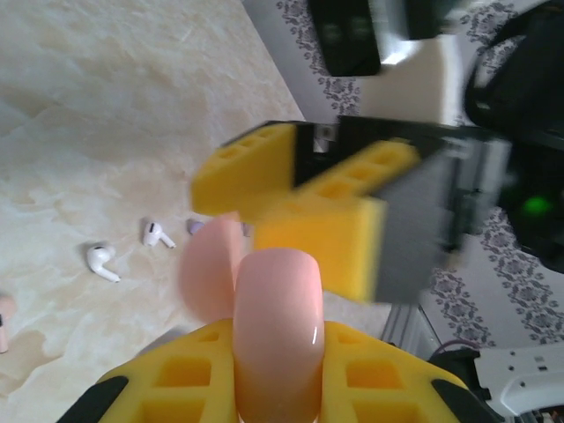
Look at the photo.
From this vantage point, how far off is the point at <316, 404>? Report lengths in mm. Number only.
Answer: 71
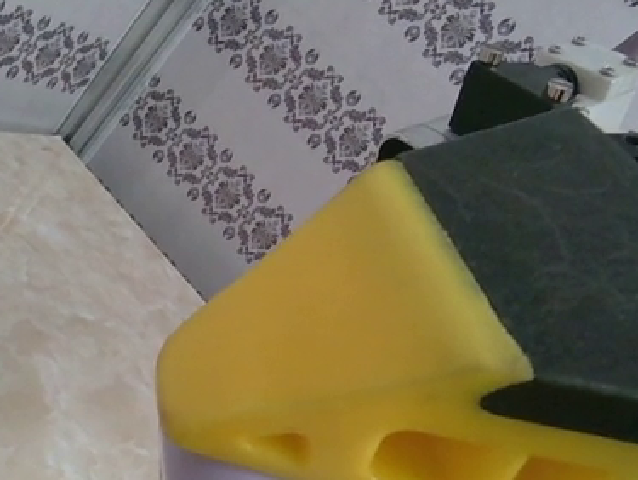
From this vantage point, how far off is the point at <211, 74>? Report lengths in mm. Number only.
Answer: 721
